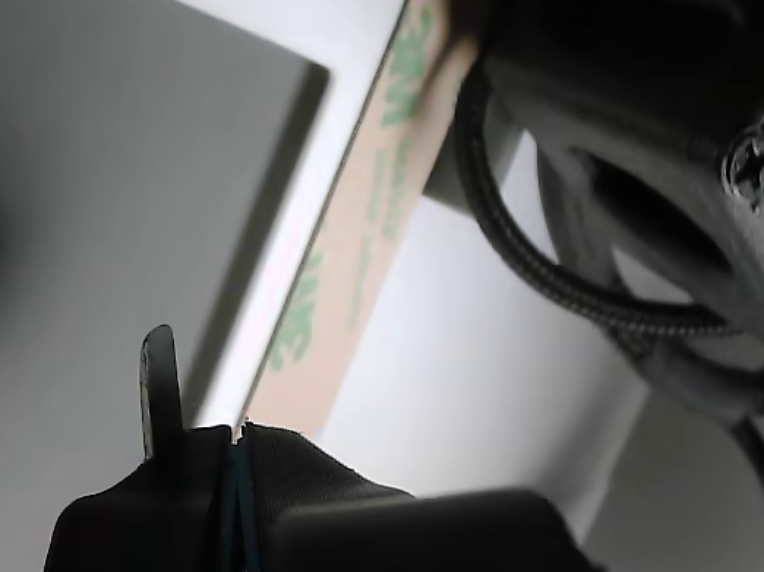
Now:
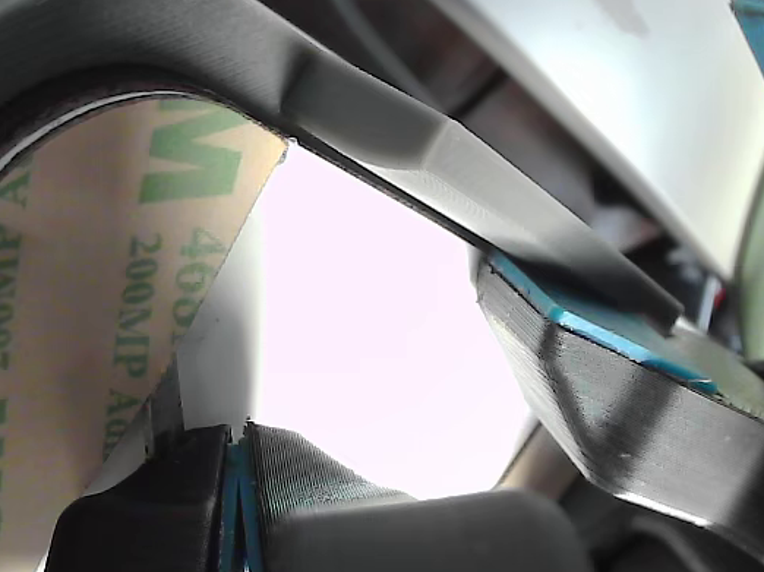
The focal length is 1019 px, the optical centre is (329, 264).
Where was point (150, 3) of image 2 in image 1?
out of view
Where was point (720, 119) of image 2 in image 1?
out of view
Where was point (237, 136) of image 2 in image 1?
out of view
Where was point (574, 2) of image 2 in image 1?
out of view
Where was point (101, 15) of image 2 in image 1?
out of view
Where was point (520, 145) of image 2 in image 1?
out of view
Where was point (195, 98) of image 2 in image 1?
out of view
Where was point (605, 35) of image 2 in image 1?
out of view
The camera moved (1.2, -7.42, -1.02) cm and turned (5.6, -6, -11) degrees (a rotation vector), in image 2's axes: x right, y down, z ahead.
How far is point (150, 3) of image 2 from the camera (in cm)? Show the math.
In image 1: out of view, so can't triangulate
Depth by eye ≈ 10.1 cm
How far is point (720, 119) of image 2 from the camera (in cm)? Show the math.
In image 1: out of view, so can't triangulate
Depth by eye ≈ 44.1 cm
